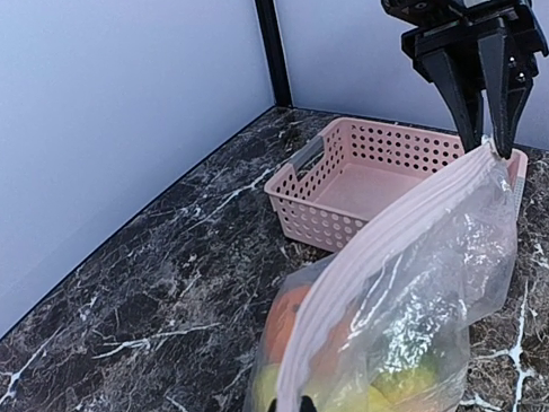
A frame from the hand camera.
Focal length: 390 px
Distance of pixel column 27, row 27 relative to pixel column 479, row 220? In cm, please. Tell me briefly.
It comes to 58.3 cm.

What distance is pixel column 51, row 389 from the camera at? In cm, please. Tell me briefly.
Depth: 38.5 cm.

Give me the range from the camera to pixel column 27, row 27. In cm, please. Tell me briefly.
Estimated at 43.3 cm.

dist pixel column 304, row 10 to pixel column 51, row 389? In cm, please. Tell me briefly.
roughly 82.7 cm

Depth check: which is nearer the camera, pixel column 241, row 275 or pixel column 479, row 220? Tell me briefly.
Pixel column 479, row 220, it seems.

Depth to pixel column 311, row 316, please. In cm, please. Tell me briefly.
Close to 9.5 cm.

